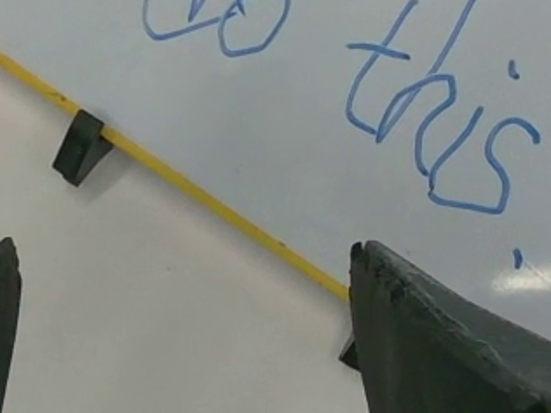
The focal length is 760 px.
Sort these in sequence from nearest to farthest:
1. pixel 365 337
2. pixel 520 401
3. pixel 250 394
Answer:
pixel 520 401 → pixel 365 337 → pixel 250 394

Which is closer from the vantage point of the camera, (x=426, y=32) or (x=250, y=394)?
(x=426, y=32)

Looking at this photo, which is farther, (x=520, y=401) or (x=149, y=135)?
(x=149, y=135)

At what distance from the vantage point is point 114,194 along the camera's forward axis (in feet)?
1.170

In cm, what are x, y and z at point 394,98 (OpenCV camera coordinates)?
(4.6, -4.3, 30.2)

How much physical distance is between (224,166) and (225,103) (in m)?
0.028

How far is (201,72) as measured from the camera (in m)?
0.317

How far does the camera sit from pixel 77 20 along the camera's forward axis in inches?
12.65

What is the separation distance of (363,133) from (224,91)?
6.0 centimetres

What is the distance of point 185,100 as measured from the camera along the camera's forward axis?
322mm

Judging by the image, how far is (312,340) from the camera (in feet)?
1.160

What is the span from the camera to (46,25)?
12.81 inches

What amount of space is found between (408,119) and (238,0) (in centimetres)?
8.3

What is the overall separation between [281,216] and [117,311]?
0.085 m

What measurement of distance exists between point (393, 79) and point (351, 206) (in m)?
0.056

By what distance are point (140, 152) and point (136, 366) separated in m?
0.095

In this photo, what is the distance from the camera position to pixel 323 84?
1.005 ft

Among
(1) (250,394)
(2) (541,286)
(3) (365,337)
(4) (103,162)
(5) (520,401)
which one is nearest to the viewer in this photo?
(5) (520,401)

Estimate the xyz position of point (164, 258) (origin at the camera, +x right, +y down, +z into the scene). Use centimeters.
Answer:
(-5.3, 2.4, 35.0)

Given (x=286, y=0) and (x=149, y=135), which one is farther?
(x=149, y=135)

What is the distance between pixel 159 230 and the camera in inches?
14.00

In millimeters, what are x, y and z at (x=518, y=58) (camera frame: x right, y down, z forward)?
(89, -55, 286)

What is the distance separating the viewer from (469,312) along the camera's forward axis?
0.362ft
